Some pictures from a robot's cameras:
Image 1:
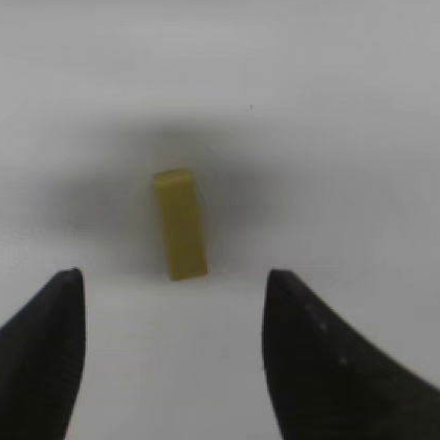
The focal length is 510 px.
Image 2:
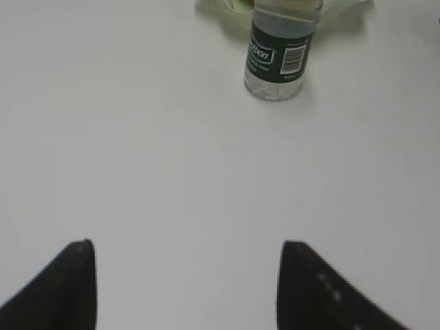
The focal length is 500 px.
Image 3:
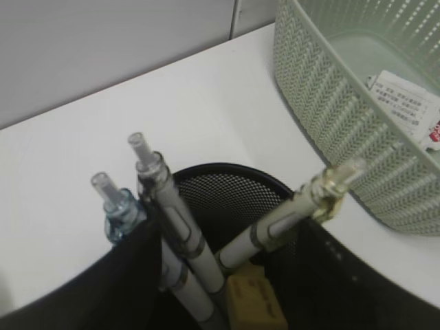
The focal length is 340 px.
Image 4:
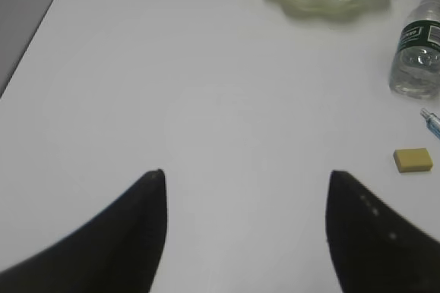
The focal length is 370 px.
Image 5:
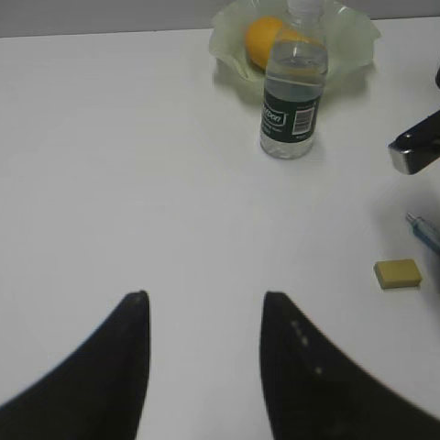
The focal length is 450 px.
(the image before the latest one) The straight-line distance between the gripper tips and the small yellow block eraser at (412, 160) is twelve inches.
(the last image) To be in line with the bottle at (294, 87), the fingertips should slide four inches right.
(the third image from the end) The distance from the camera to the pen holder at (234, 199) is six inches.
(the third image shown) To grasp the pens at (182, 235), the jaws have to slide left.
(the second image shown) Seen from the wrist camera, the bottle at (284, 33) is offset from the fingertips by four inches right.
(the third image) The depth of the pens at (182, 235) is five inches.
